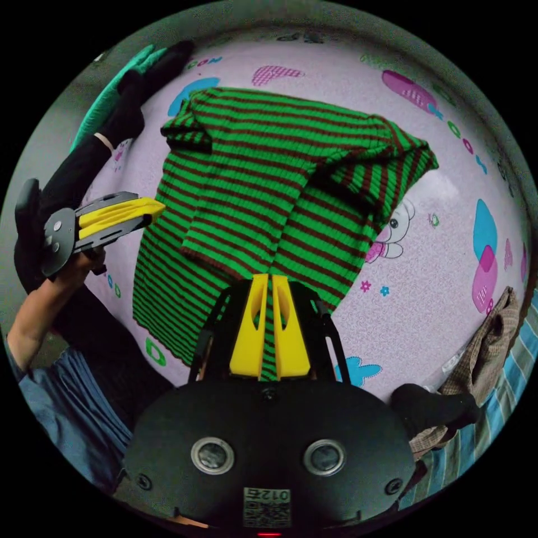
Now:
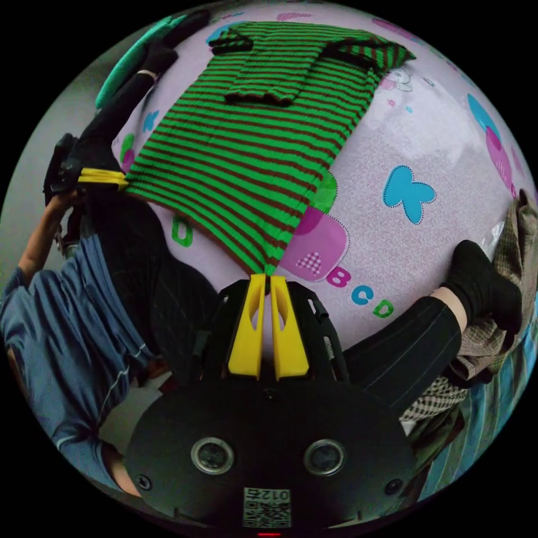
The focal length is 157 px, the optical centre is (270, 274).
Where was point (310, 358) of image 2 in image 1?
on the gripper
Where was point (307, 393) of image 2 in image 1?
on the gripper
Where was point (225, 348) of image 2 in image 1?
on the gripper
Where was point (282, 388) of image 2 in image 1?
on the gripper
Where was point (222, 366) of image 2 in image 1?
on the gripper
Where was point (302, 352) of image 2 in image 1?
on the gripper
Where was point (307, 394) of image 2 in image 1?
on the gripper
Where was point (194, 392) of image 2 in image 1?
on the gripper
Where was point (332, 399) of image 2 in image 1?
on the gripper
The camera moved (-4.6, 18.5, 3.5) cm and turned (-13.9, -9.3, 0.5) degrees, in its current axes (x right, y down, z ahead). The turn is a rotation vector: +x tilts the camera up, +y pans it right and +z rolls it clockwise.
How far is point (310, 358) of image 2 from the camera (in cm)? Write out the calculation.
Match in image 1: it moves with the camera, so can't triangulate
Depth by eye ≈ 6.3 cm
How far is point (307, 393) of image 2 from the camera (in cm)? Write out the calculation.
Match in image 1: it moves with the camera, so can't triangulate
Depth by eye ≈ 4.5 cm
